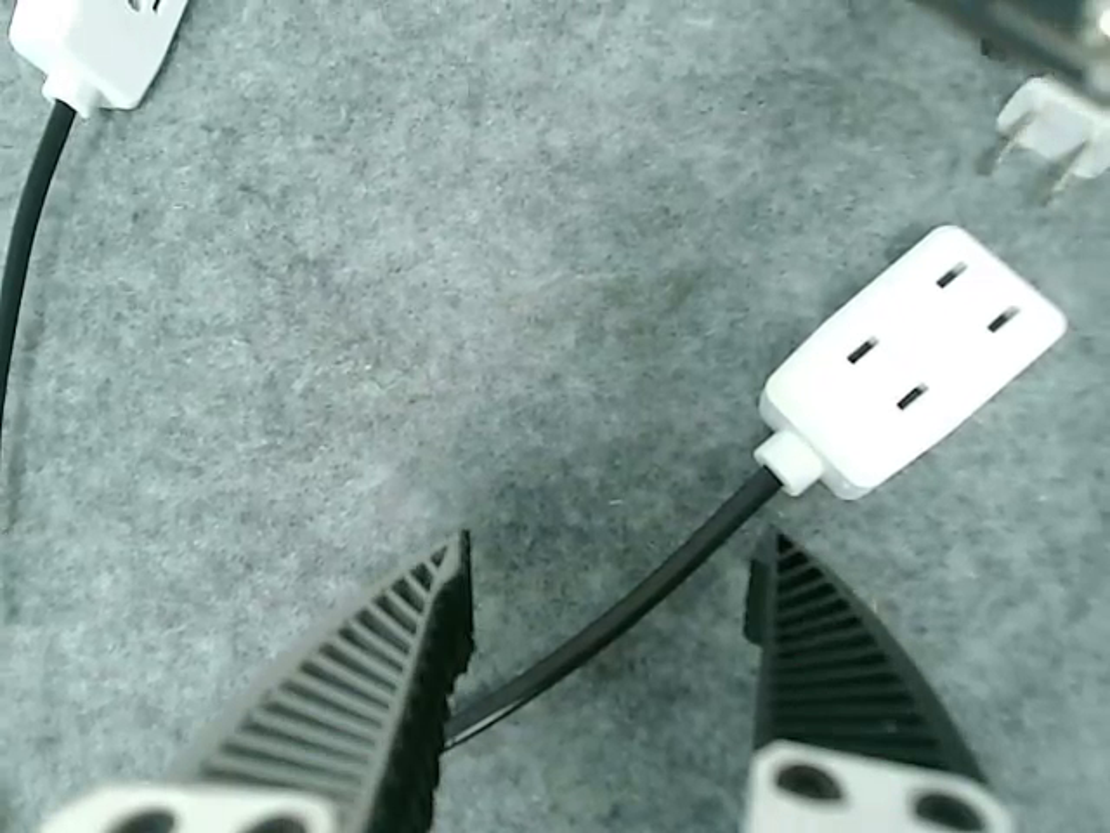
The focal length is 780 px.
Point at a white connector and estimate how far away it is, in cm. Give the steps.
Pixel: (942, 330)
Edges: (776, 473), (1012, 271)
Apparent size = √((1012 − 776)² + (473 − 271)²) = 311 px
Physical size ≈ 5.7 cm
Distance = focal length × physical size / apparent size = 780 × 5.7 / 311 = 14.3 cm
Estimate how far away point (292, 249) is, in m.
0.198
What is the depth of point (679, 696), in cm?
15.5
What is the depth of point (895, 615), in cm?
15.3
